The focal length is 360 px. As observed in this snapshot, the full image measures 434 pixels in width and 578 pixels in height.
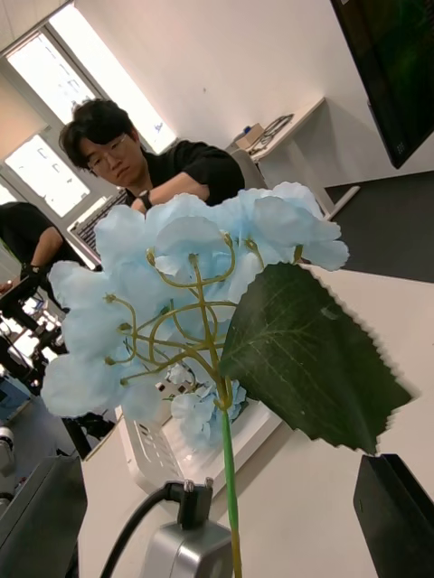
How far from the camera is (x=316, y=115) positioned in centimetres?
247.6

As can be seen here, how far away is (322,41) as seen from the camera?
6.807 feet

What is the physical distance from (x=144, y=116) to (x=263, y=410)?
4168 mm

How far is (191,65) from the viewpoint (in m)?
3.020

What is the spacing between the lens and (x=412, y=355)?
48.5 centimetres

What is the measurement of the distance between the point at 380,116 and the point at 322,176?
7.452 ft

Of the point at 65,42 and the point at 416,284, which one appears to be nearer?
the point at 416,284

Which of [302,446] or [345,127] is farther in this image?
[345,127]

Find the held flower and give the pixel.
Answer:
(182, 272)

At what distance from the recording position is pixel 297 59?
227.5 centimetres

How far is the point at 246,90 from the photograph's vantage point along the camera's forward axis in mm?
2790

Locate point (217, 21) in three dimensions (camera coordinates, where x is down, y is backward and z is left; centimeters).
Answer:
(-192.2, -250.5, -3.6)

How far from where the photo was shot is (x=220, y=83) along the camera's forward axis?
2936 millimetres

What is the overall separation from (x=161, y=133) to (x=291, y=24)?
2.265m

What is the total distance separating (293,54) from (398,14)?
1.848 metres

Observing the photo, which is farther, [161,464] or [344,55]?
[344,55]

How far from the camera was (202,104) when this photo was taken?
330.1cm

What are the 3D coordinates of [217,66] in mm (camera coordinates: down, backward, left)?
(-1794, -2818, -40)
